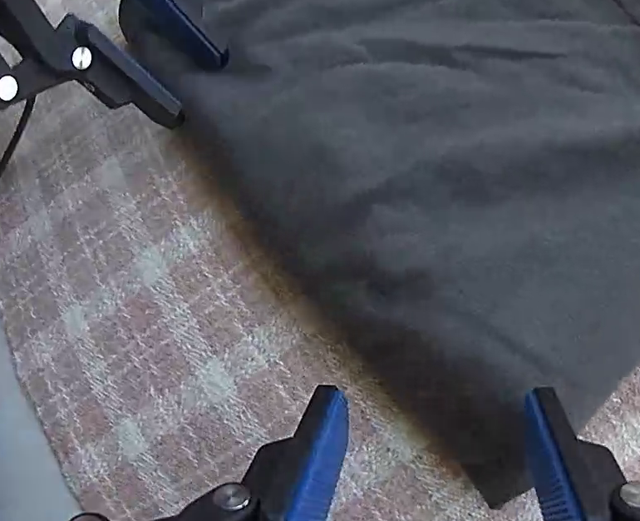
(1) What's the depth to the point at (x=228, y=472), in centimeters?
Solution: 12.8
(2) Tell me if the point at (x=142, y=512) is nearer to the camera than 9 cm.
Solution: no
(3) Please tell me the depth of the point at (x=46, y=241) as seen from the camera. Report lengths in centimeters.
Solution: 15.9
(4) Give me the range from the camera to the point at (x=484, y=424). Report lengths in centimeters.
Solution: 12.0
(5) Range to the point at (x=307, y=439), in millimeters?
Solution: 94
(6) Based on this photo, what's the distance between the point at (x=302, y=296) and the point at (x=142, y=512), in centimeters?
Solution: 7.9
